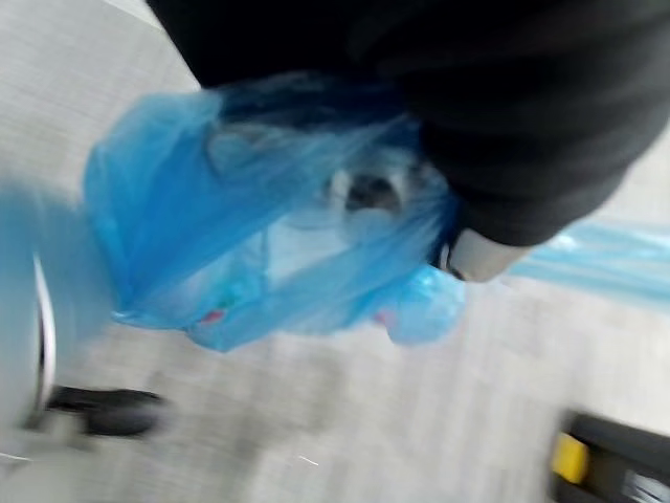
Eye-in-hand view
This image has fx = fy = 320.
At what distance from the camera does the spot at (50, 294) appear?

Estimated at 0.11 metres.

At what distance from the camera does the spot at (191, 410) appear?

Estimated at 0.56 metres.

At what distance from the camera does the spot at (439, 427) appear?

Estimated at 0.82 metres.

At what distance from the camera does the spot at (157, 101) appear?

Estimated at 0.08 metres.

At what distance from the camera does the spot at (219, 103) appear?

Estimated at 0.08 metres.

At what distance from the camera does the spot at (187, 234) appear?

Estimated at 0.09 metres.

